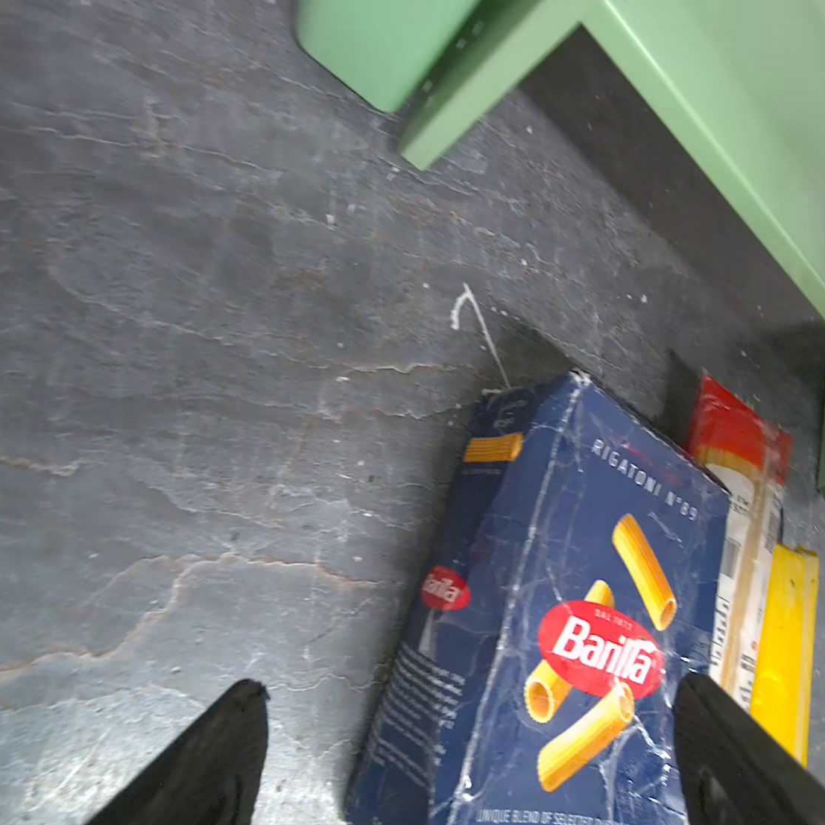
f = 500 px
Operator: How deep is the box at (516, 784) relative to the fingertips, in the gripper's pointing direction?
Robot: approx. 5 cm
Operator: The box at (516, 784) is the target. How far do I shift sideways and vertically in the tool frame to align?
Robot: right: 2 cm, down: 12 cm
